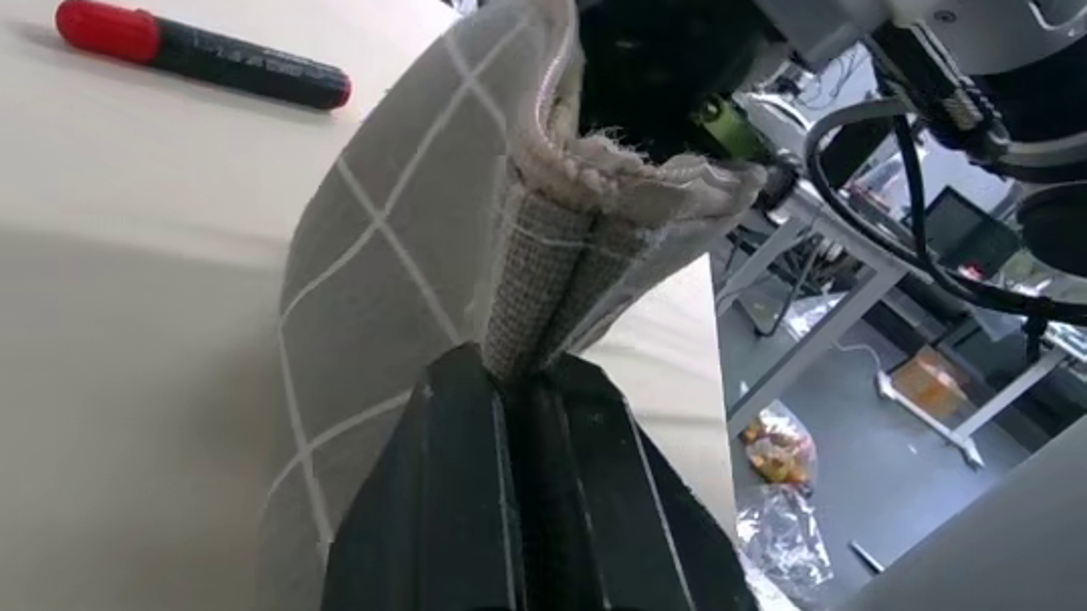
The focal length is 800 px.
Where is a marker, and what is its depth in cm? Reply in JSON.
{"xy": [115, 33], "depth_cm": 28.5}
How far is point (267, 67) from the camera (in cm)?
32.8
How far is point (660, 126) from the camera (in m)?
0.17
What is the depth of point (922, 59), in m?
0.15
